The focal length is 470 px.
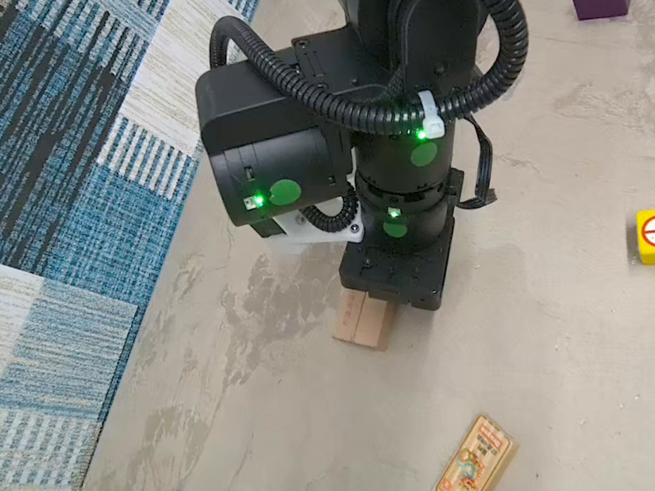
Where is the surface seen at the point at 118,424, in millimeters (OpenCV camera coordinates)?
(-224, 184, 597)

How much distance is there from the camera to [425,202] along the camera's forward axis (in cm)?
26.4

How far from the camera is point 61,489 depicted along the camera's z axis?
2.034 feet

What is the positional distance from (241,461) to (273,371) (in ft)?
0.25

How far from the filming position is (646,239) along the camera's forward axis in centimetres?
27.3

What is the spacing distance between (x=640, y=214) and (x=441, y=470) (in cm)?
21.4

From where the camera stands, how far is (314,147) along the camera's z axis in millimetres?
222

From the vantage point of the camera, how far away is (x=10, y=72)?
0.59m

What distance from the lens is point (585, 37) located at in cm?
37.3

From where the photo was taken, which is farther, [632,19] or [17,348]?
[17,348]

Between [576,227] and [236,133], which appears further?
[576,227]

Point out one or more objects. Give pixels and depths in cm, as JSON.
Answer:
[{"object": "printed plank", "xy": [473, 470], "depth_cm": 30.6}]

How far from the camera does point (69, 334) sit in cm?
63.2

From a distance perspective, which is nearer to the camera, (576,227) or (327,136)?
(327,136)

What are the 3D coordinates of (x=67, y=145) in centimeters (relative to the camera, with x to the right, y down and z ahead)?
(-30.4, -11.6, 63.3)

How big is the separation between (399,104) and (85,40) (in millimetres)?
591

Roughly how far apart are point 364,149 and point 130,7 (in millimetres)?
585

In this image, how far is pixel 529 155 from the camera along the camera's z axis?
371 mm
